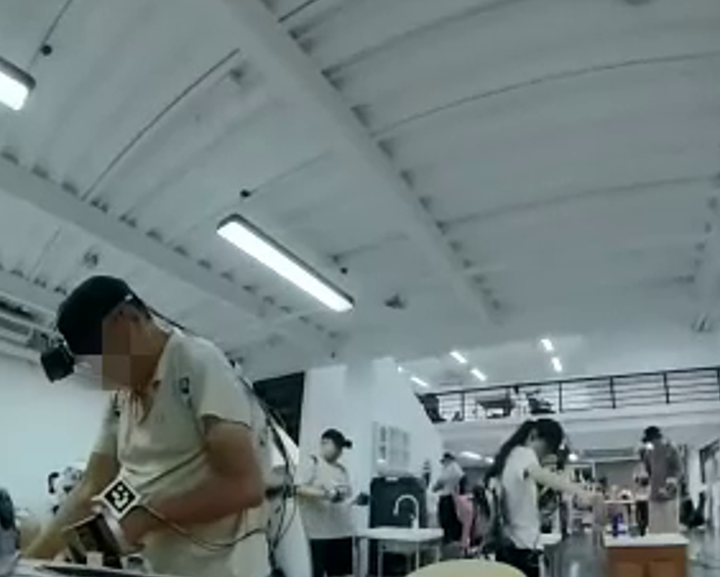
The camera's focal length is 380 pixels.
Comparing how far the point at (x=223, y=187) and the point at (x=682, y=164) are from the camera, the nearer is the point at (x=682, y=164).
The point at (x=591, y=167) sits 1.94 meters from the camera.
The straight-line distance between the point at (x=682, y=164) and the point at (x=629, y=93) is 0.59 meters.
